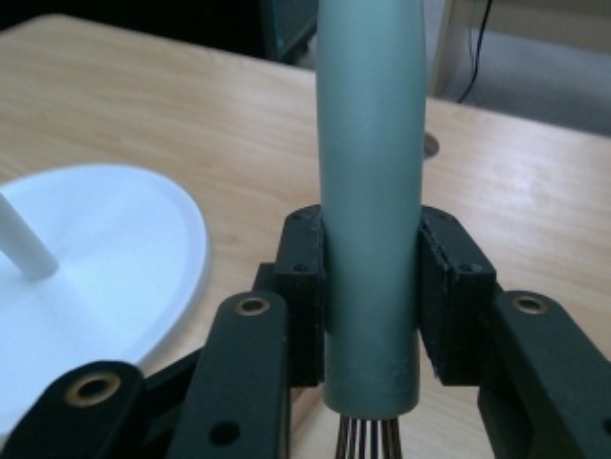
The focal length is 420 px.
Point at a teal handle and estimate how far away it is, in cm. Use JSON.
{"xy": [369, 77], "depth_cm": 8.2}
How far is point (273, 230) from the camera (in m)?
0.307
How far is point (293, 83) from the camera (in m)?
0.453
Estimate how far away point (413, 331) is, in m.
0.094
